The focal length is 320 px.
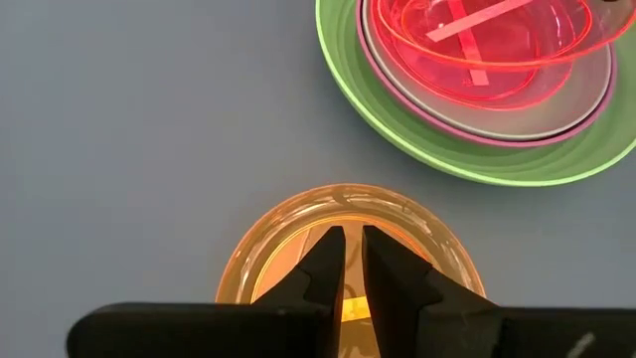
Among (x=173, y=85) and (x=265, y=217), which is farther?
(x=173, y=85)

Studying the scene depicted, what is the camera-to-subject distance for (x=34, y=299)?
0.181 meters

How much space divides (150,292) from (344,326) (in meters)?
0.116

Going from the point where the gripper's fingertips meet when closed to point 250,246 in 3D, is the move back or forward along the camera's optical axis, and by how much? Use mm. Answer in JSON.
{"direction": "forward", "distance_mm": 81}

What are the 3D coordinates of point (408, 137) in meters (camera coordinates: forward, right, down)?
(0.215, 0.059, -0.030)

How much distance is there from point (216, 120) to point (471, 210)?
0.191 metres

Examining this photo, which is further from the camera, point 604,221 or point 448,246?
point 604,221

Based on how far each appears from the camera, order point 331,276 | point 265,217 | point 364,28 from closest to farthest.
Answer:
1. point 331,276
2. point 265,217
3. point 364,28

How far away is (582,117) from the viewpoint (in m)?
0.209

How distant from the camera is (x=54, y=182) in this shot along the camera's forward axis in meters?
0.204

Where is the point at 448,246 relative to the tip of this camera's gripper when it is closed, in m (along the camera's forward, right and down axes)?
(0.091, 0.070, 0.021)

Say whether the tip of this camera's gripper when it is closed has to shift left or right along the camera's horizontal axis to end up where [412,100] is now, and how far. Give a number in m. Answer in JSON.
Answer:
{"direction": "right", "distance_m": 0.048}

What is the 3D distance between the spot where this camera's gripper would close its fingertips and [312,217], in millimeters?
94

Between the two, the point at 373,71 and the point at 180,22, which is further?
the point at 180,22

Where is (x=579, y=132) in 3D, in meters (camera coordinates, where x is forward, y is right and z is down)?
(0.215, 0.175, -0.034)

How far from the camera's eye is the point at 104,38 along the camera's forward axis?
243 millimetres

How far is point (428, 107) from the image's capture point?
201 millimetres

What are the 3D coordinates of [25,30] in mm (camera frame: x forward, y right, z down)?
(239, -221, -114)

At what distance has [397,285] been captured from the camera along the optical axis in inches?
2.74

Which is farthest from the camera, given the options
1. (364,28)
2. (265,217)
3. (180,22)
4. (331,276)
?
(180,22)

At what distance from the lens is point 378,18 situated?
0.229 m

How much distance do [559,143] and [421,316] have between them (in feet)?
0.708

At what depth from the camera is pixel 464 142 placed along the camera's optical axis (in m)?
0.212

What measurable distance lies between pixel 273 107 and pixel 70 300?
0.173 metres

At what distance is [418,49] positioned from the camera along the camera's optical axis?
232mm

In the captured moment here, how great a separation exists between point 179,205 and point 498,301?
21.4 cm

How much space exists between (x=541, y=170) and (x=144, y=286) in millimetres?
254
